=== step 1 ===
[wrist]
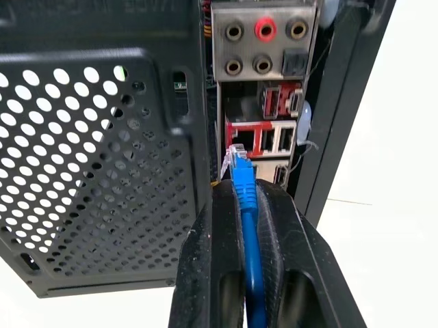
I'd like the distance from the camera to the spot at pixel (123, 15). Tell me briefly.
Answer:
The camera is 3.5 inches from the spot at pixel (123, 15).
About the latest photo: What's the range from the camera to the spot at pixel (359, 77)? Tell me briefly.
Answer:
I'd estimate 4.4 inches.
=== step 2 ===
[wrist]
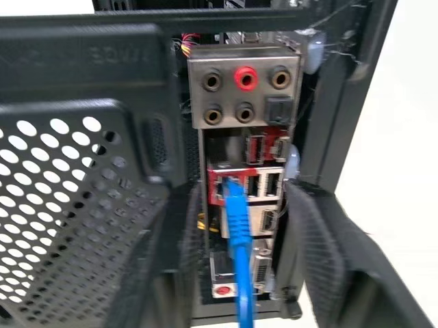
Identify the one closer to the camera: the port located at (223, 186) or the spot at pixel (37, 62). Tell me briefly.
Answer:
The spot at pixel (37, 62), by the look of it.
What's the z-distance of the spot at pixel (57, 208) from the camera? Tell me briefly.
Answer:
4.5 inches from the camera.
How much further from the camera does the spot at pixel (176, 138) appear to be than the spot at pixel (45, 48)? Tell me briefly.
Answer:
Estimated 1.0 inches.
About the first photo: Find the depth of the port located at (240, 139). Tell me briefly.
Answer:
5.0 inches or so.
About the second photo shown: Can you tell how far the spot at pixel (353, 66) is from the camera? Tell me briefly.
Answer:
I'd say 3.7 inches.
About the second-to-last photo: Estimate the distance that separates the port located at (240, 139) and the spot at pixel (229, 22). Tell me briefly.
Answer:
They're about 2.0 inches apart.
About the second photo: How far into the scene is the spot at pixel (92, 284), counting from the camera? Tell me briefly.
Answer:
I'd estimate 5.8 inches.
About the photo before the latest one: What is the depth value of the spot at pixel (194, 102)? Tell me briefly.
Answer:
I'd estimate 4.4 inches.
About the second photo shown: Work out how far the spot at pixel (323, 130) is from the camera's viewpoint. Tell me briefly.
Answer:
That's 4.2 inches.
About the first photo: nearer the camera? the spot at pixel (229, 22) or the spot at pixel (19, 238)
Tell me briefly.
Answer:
The spot at pixel (229, 22) is nearer the lens.
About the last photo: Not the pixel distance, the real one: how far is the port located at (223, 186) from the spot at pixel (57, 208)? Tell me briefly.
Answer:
Roughly 2.8 inches.
